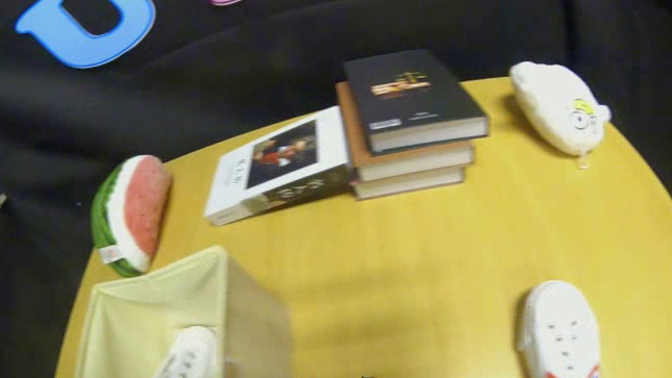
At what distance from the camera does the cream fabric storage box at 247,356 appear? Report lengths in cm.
24.7

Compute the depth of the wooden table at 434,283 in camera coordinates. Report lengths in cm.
37.9

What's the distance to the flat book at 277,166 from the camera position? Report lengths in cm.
53.1

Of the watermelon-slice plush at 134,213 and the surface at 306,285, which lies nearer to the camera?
surface at 306,285

